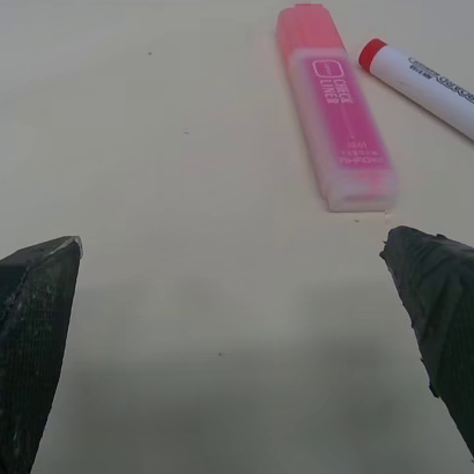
Q: Can you estimate how wide the highlighter actually is?
A: 0.024 meters.
Q: What is the distance between the camera and the highlighter?
A: 0.160 meters.
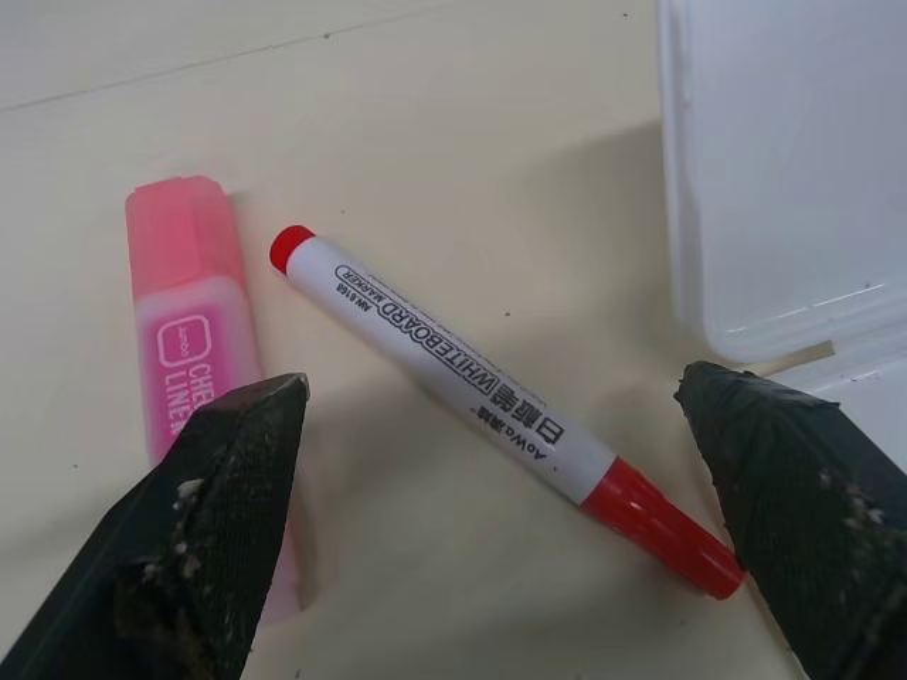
Q: Can you estimate how wide the red marker actually is?
A: 0.013 meters.
Q: What is the distance between the camera and the pink highlighter?
A: 0.121 meters.
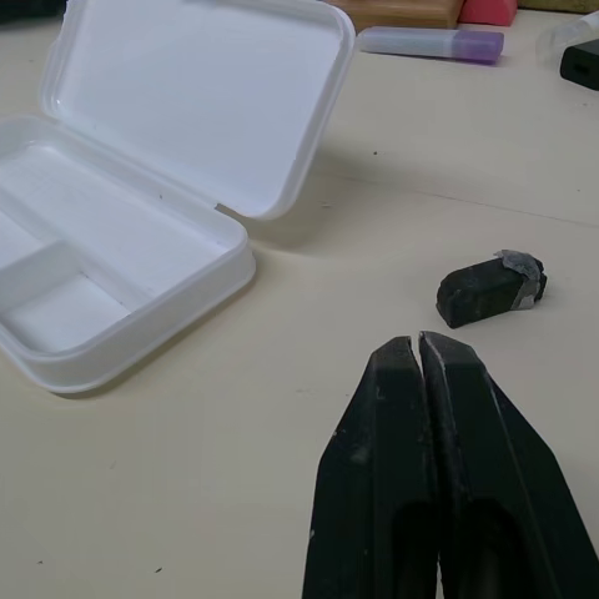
Q: Can you estimate how wide the small black block actually is?
A: 0.021 meters.
Q: What is the distance between the camera and the small black block?
A: 0.184 meters.
